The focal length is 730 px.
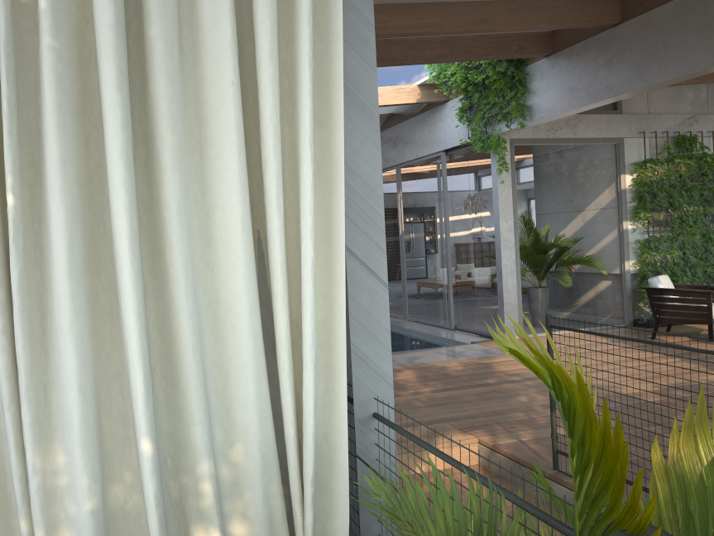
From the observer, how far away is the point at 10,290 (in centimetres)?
188

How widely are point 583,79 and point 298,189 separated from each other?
6.50 meters

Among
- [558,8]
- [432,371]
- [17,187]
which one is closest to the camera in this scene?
[17,187]

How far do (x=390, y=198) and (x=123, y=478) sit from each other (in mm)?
11591

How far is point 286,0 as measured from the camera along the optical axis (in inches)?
84.4

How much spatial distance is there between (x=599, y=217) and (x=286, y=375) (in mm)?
8957

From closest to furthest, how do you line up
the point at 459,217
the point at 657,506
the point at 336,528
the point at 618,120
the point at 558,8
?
1. the point at 657,506
2. the point at 336,528
3. the point at 558,8
4. the point at 618,120
5. the point at 459,217

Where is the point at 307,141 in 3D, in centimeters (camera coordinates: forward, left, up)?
(208, 14, 36)

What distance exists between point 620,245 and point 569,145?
1602mm

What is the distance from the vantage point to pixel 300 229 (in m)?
2.13

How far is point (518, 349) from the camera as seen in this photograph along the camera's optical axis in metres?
1.23

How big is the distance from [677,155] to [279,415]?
32.0ft

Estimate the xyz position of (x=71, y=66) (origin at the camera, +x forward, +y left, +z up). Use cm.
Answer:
(187, 74, 52)

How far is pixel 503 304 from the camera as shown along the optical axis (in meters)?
9.76

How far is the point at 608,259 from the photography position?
33.9 ft

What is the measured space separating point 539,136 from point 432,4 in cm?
376

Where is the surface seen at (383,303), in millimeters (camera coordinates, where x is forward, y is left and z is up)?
(2353, -84, -115)

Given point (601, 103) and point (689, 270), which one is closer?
point (601, 103)

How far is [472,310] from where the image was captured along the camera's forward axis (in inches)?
425

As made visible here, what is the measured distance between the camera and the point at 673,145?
34.7 feet

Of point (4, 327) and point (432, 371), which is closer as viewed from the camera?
point (4, 327)

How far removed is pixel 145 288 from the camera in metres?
2.01
